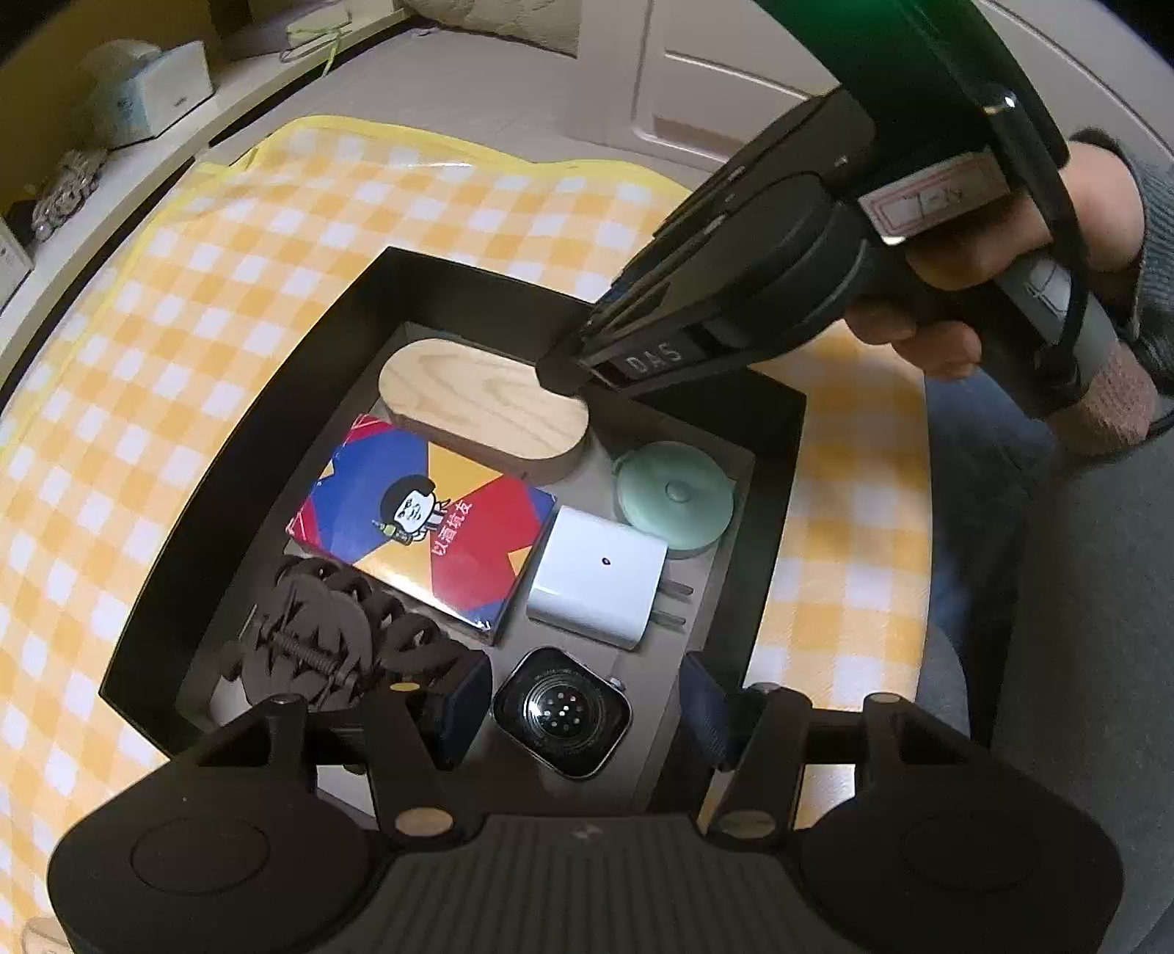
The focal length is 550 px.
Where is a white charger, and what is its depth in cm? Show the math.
Location: (596, 577)
Edge pixels: (540, 559), (654, 597)
Apparent size = sqrt((654 - 540)^2 + (597 - 559)^2) = 120 px
Actual size ≈ 4.2 cm
Depth = focal length * actual size / apparent size = 550 * 4.2 / 120 = 19.2 cm
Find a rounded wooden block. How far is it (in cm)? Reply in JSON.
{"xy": [483, 405], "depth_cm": 21.6}
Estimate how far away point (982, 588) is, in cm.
23.9
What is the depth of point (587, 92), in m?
0.335
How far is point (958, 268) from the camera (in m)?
0.088
